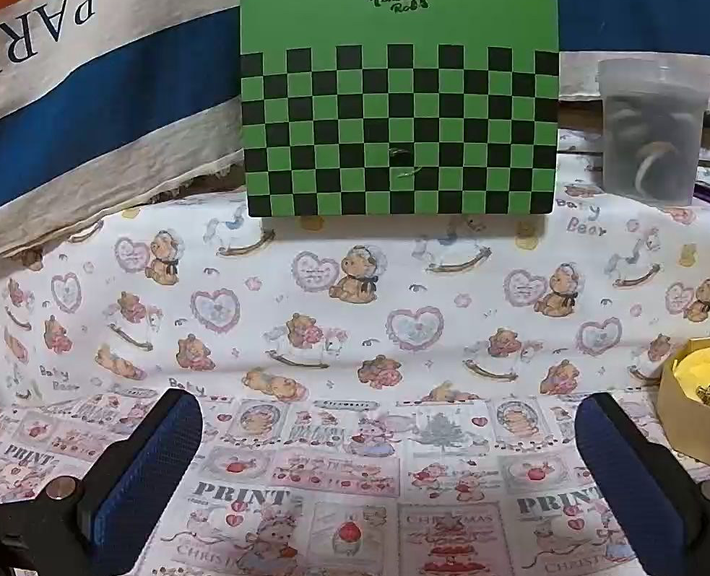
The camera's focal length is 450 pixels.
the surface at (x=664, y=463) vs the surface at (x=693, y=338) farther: The surface at (x=693, y=338)
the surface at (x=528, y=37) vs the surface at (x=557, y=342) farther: The surface at (x=557, y=342)
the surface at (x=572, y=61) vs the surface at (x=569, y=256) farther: The surface at (x=572, y=61)
